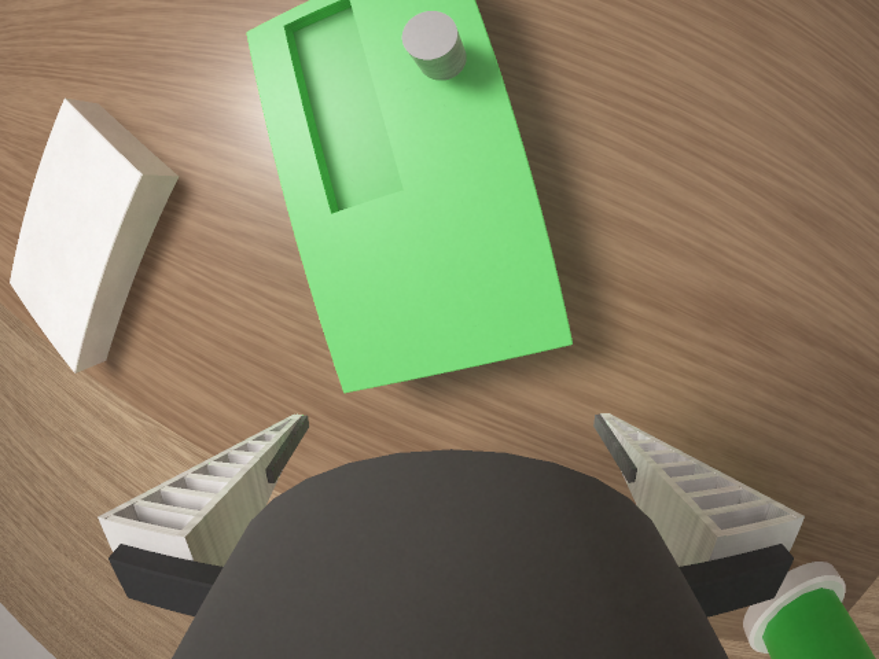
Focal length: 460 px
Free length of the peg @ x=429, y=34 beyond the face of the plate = 3 cm
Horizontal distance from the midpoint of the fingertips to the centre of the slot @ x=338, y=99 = 13 cm
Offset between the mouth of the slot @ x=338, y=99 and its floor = 1 cm
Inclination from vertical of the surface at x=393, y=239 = 90 degrees
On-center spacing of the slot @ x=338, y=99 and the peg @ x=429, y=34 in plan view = 5 cm
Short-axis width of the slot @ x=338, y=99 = 3 cm
